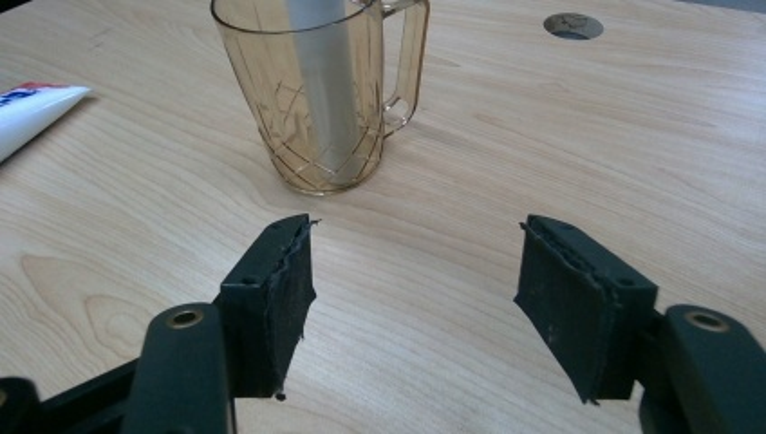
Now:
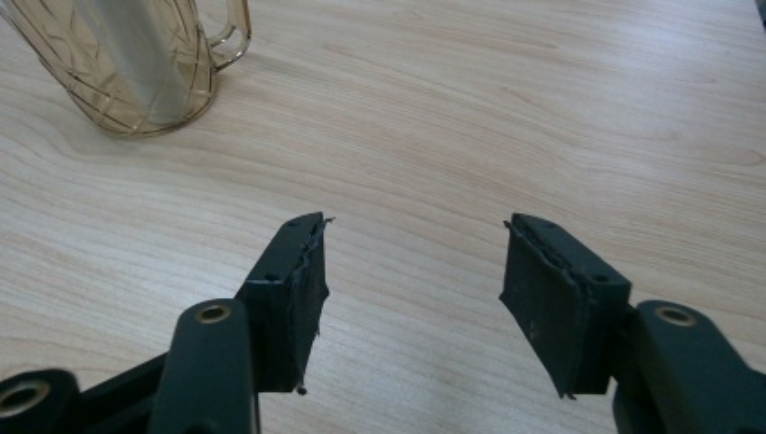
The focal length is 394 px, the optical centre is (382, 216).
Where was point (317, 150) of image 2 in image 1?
[478, 221]
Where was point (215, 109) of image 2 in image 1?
[382, 172]
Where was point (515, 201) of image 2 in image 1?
[686, 293]
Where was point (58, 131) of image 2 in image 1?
[252, 183]
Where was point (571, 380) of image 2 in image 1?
on the gripper
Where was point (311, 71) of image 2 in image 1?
[466, 140]
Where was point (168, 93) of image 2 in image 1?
[352, 160]
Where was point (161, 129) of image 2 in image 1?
[337, 188]
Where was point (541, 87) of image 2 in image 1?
[701, 170]
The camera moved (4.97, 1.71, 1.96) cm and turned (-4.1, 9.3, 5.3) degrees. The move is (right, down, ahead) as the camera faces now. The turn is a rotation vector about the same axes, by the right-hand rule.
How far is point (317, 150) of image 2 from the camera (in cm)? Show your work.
Match in image 1: (478, 221)
Lens distortion: small
Without the rotation = (478, 221) rotated by (4.1, -9.3, -5.3) degrees = (411, 187)
Parallax in x = 411 - 317 = 94 px
Pixels from centre = 411 - 382 = 29 px
Depth = (focal length × move right - pixels from centre × move ahead) / parallax = (394 × 4.97 - 29 × 1.96) / 94 = (1958.18 - 56.84) / 94 = 1901.34 / 94 = 20.2 cm
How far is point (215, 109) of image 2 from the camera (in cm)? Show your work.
Match in image 1: (382, 172)
Lens distortion: small
Without the rotation = (382, 172) rotated by (4.1, -9.3, -5.3) degrees = (312, 146)
Parallax in x = 312 - 215 = 97 px
Pixels from centre = 312 - 382 = -70 px
Depth = (focal length × move right - pixels from centre × move ahead) / parallax = (394 × 4.97 - (-70) × 1.96) / 97 = (1958.18 - (-137.2)) / 97 = 2095.38 / 97 = 21.6 cm
